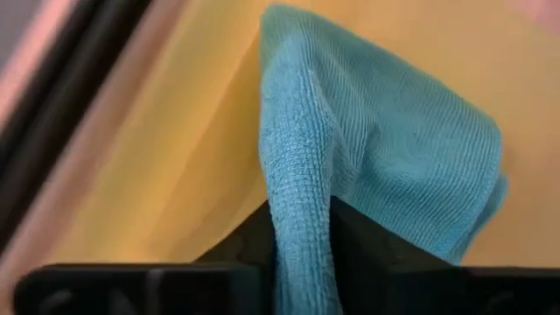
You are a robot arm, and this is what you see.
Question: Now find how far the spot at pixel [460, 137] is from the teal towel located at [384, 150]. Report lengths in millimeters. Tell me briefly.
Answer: I'd say 42 mm.

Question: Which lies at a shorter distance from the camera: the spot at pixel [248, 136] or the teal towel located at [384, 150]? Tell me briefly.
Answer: Going with the teal towel located at [384, 150].

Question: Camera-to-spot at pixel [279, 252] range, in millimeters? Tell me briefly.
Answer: Looks like 78 mm.

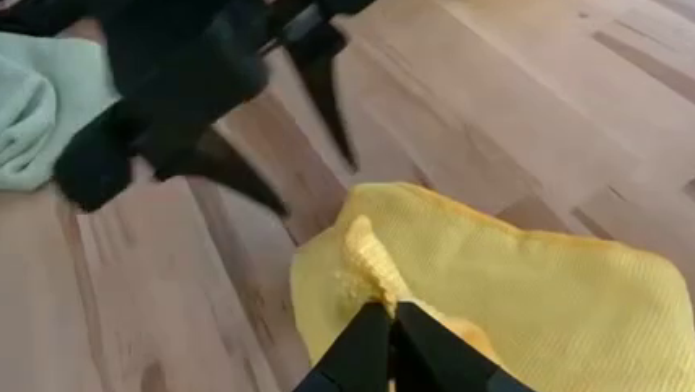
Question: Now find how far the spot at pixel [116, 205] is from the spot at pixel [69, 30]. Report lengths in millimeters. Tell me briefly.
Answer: I'd say 280 mm.

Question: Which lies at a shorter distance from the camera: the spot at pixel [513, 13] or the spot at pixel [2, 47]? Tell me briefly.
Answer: Going with the spot at pixel [513, 13].

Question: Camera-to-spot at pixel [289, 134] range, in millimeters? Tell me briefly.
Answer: Looks like 366 mm.

